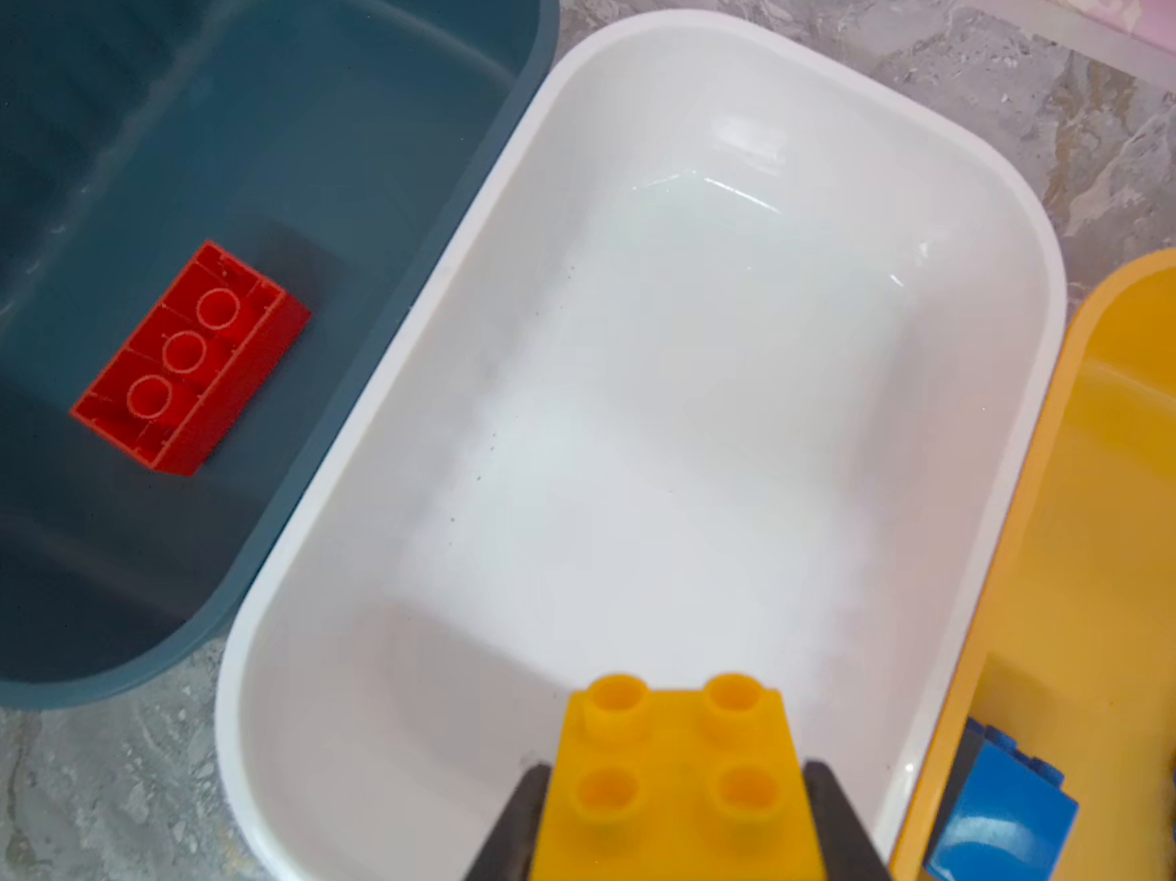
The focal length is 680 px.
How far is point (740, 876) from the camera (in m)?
0.071
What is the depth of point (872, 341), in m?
0.251
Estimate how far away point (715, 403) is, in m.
0.244
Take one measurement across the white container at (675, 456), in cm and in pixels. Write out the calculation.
True size: about 16.2 cm
Opposite edges: (375, 373), (944, 693)
Size in the image = sqrt((944 - 375)^2 + (693 - 373)^2) = 653 px
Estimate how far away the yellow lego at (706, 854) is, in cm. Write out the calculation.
True size: about 3.1 cm
Opposite edges: (535, 854), (819, 854)
Size in the image = 819 - 535 = 284 px
Distance = focal length * true size / size in the image = 680 * 3.1 / 284 = 7.4 cm
